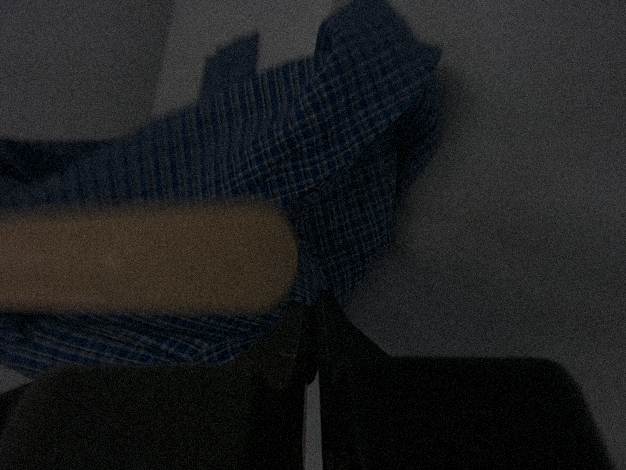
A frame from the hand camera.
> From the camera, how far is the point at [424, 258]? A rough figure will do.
241mm.
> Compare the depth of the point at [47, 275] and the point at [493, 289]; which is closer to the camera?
The point at [47, 275].
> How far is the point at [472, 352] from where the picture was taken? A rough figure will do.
213mm.
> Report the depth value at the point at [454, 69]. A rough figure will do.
238mm.
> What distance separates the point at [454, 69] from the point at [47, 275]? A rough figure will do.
240mm.
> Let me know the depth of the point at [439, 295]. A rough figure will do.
231mm.
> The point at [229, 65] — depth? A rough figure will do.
442mm.
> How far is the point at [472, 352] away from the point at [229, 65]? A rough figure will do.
397mm.
